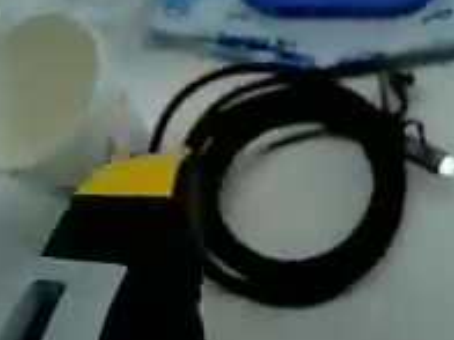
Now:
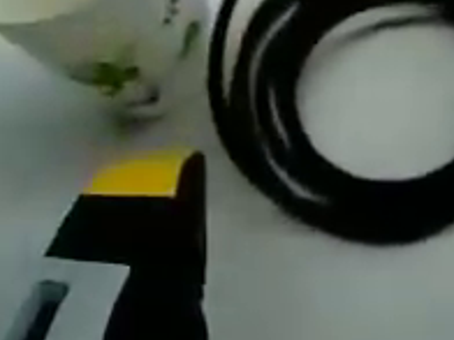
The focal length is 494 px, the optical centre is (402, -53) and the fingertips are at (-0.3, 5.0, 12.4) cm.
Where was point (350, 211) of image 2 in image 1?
[264, 284]
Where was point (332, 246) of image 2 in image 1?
[256, 308]
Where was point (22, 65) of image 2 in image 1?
[23, 181]
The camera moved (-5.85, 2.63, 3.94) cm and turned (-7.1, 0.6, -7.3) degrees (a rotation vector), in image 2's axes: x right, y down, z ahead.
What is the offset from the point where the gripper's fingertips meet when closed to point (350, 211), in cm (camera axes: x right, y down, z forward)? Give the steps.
Same point in image 1: (264, 284)
Lens distortion: too large to triangulate
Depth by eye ~ 13.2 cm
Right of the camera ~ -1.5 cm
Down from the camera ~ 7.9 cm
From the fingertips = (right, down, depth) - fingertips = (-1.5, 7.9, 13.2) - (-0.3, 5.0, 12.4) = (-1.2, 2.9, 0.8) cm
Between the fingers? no
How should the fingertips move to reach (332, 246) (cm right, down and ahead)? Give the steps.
Same point in image 1: (256, 308)
Lens distortion: too large to triangulate
Depth by eye ~ 13.1 cm
Right of the camera ~ -2.2 cm
Down from the camera ~ 9.2 cm
From the fingertips = (right, down, depth) - fingertips = (-2.2, 9.2, 13.1) - (-0.3, 5.0, 12.4) = (-1.9, 4.2, 0.7) cm
Between the fingers? no
